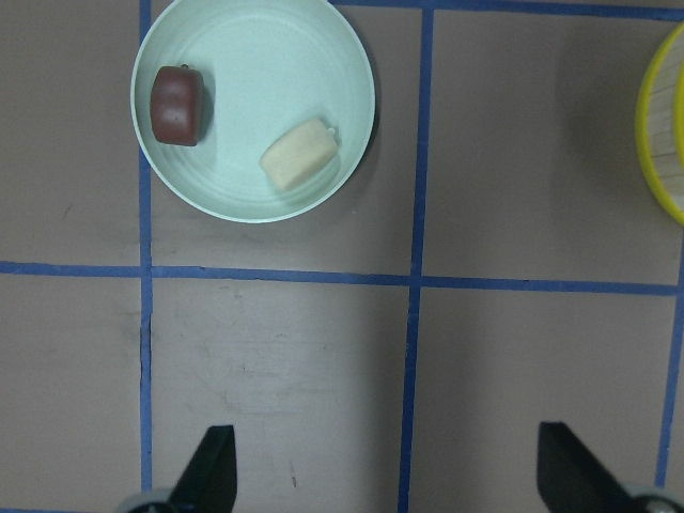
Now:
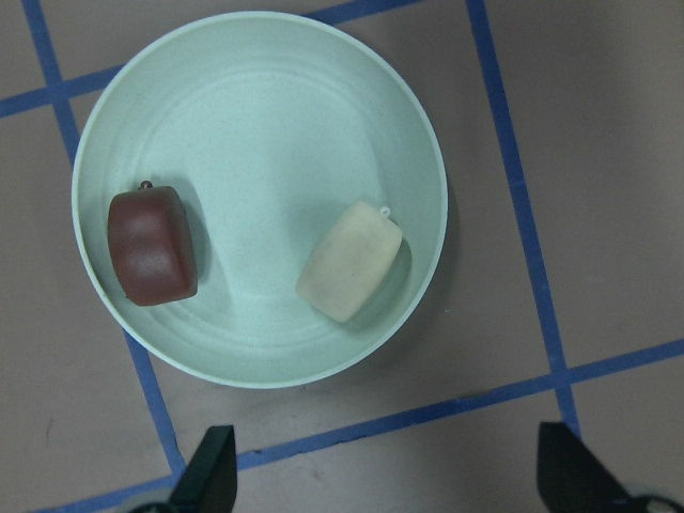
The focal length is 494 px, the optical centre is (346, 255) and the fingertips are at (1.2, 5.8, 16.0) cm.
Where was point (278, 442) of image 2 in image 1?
[217, 266]
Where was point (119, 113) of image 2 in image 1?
[182, 15]
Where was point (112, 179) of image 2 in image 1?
[164, 56]
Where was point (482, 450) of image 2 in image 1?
[350, 314]
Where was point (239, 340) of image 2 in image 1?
[213, 188]
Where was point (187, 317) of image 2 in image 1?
[184, 162]
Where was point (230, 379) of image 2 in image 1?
[200, 205]
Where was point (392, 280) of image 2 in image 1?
[324, 178]
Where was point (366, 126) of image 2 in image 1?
[336, 74]
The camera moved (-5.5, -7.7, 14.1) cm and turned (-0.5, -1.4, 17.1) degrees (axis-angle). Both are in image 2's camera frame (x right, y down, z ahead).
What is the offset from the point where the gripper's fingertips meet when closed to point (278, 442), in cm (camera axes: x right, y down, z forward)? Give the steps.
In image 1: (217, 266)
Lens distortion: small
With the camera's turn undone = (217, 266) rotated by (0.5, 1.4, -17.1) degrees = (238, 297)
Parallax in y = 297 - 442 = -145 px
Pixels from centre = 297 - 255 = 42 px
Depth = (focal length * move down - pixels from centre * move ahead) / parallax = (494 * (-7.7) - 42 * 14.1) / (-145) = (-3803.8 - 592.2) / (-145) = -4396 / (-145) = 30.3 cm
Right of the camera = (x - centre x) * depth / focal length = (278 - 346) * 30.3 / 494 = -4.2 cm
Down from the camera = (y - centre y) * depth / focal length = (442 - 255) * 30.3 / 494 = 11.5 cm
Offset = (right, down, depth) - fingertips = (-4.2, 11.5, 30.3) - (1.2, 5.8, 16.0) = (-5.4, 5.7, 14.3) cm
Between the fingers? no
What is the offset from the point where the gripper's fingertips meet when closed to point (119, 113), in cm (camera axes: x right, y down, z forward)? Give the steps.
In image 1: (182, 15)
Lens distortion: small
With the camera's turn undone = (182, 15) rotated by (0.5, 1.4, -17.1) degrees = (131, 69)
Parallax in y = 69 - 113 = -44 px
Pixels from centre = 69 - 255 = -186 px
Depth = (focal length * move down - pixels from centre * move ahead) / parallax = (494 * (-7.7) - (-186) * 14.1) / (-44) = (-3803.8 - (-2622.6)) / (-44) = -1181.2 / (-44) = 26.8 cm
Right of the camera = (x - centre x) * depth / focal length = (119 - 346) * 26.8 / 494 = -12.3 cm
Down from the camera = (y - centre y) * depth / focal length = (113 - 255) * 26.8 / 494 = -7.7 cm
Offset = (right, down, depth) - fingertips = (-12.3, -7.7, 26.8) - (1.2, 5.8, 16.0) = (-13.5, -13.5, 10.8) cm
Between the fingers? no
